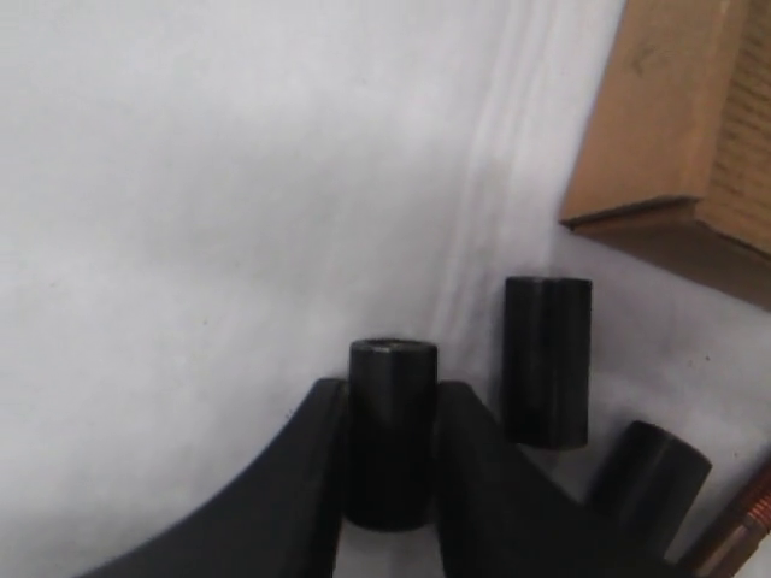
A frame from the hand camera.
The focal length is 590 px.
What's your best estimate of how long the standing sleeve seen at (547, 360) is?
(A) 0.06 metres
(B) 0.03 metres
(B)
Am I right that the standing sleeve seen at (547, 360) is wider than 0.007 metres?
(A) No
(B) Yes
(B)
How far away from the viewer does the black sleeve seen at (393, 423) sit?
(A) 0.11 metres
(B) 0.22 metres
(A)
